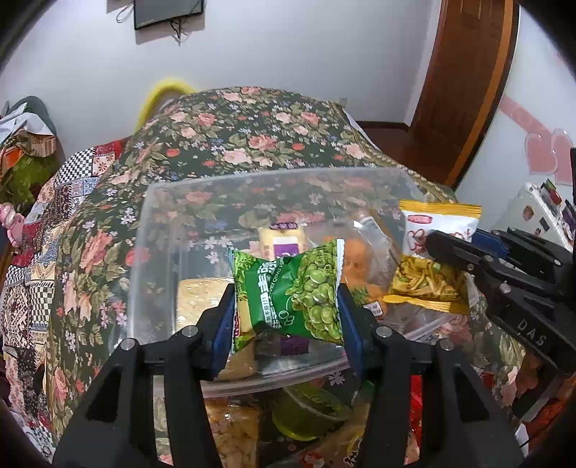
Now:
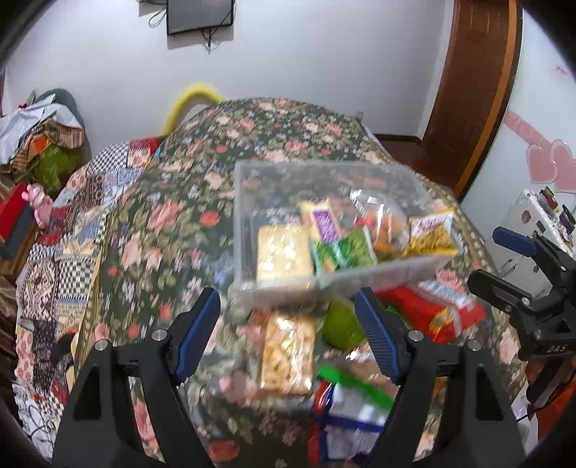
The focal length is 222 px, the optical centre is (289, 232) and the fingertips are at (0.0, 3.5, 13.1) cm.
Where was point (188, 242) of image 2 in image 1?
[112, 291]
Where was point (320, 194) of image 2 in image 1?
[283, 208]
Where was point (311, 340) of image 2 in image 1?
[253, 437]
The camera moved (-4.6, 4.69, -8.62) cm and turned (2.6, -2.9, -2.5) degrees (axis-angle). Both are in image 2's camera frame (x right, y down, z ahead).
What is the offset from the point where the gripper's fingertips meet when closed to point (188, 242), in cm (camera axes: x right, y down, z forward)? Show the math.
Same point in image 1: (112, 291)
Lens distortion: too large to triangulate
Estimated depth: about 26.0 cm
Right of the camera: about -12.8 cm
Down from the camera: about 1.3 cm
Offset = (right, down, depth) - fingertips = (-12.8, 1.3, 26.0) - (0.0, 3.5, 13.1) = (-12.8, -2.2, 12.9) cm
Between the fingers? no
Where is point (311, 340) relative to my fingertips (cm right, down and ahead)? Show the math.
Same point in image 1: (253, 437)
Lens distortion: too large to triangulate
Estimated depth: about 18.0 cm
Right of the camera: about 1.9 cm
Down from the camera: about 9.6 cm
Offset = (right, down, depth) - fingertips = (1.9, 9.6, 18.0) - (0.0, 3.5, 13.1) = (1.9, 6.1, 4.9) cm
Between the fingers? no
